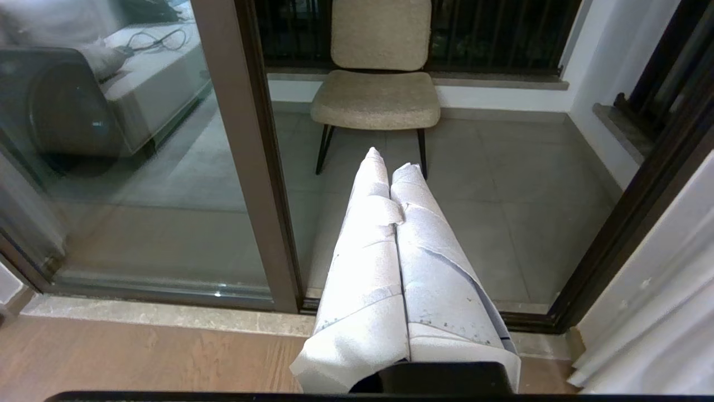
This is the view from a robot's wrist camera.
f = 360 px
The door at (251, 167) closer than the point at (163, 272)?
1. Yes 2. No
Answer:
1. Yes
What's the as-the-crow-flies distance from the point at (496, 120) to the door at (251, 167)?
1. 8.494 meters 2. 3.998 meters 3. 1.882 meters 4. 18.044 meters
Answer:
3. 1.882 meters
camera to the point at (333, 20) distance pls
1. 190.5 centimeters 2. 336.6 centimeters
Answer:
1. 190.5 centimeters
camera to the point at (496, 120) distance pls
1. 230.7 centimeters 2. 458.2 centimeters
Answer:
1. 230.7 centimeters
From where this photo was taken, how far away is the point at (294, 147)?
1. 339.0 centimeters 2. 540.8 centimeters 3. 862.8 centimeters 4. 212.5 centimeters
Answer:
4. 212.5 centimeters
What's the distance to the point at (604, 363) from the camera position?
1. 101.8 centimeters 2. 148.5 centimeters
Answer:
1. 101.8 centimeters
